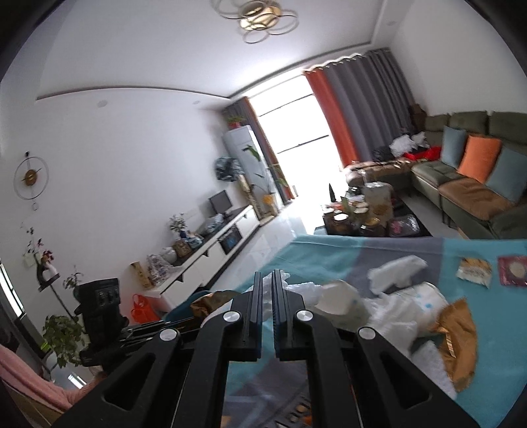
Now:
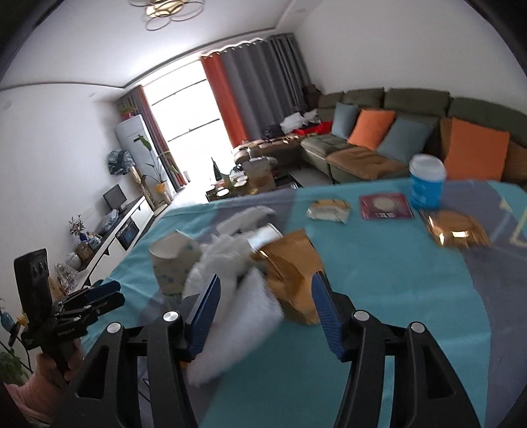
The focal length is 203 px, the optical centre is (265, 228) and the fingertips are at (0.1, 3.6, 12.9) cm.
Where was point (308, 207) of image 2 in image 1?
[458, 266]
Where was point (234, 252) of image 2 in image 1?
[412, 320]
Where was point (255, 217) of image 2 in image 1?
[410, 270]
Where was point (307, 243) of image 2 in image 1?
[468, 314]
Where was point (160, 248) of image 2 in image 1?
[326, 301]
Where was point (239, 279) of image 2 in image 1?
[412, 348]
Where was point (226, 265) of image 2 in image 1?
[406, 335]
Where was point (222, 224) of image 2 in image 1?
[375, 272]
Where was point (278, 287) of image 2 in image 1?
[447, 362]
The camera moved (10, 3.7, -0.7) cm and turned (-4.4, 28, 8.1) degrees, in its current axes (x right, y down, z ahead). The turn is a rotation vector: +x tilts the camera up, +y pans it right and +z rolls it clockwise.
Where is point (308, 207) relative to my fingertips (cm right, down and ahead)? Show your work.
Match in image 1: (458, 266)
Lens distortion: too large to triangulate
Depth: about 33.7 cm
Right of the camera: about 7.3 cm
Down from the camera: about -3.6 cm
From the fingertips = (right, down, depth) - fingertips = (7.3, -3.6, 33.7) - (0.1, 3.6, 12.9) = (7.2, -7.2, 20.8) cm
Would the fingertips close on that exact spot? no
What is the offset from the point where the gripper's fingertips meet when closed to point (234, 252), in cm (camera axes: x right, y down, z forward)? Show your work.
Match in image 1: (412, 320)
Lens distortion: too large to triangulate
Depth: about 21.0 cm
Right of the camera = (x - centre x) * depth / focal length = (234 - 265) * 21.0 / 203 = -3.2 cm
Down from the camera = (y - centre y) * depth / focal length = (252 - 228) * 21.0 / 203 = 2.5 cm
From the fingertips = (right, down, depth) - fingertips = (-3.2, 2.5, 21.0) - (0.1, 3.6, 12.9) = (-3.3, -1.1, 8.1) cm
Would the fingertips close on that exact spot? no
